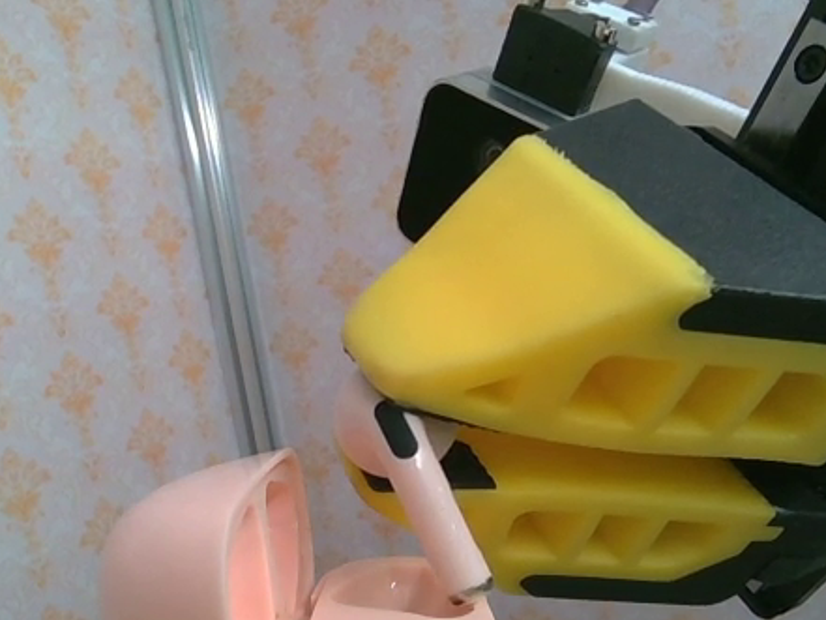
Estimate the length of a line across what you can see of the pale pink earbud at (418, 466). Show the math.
True size ≈ 2.6 cm
Opposite edges: (351, 374), (476, 545)
Size in pixels = √((476 - 351)² + (545 - 374)²) = 212 px
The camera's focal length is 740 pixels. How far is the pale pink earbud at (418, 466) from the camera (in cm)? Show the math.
Depth = focal length · true size / size in pixels = 740 · 2.6 / 212 = 9.1 cm
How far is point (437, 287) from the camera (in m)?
0.088
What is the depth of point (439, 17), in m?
0.632
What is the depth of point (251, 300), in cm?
76.0
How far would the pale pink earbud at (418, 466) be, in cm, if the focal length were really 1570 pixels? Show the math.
Depth = focal length · true size / size in pixels = 1570 · 2.6 / 212 = 19.3 cm
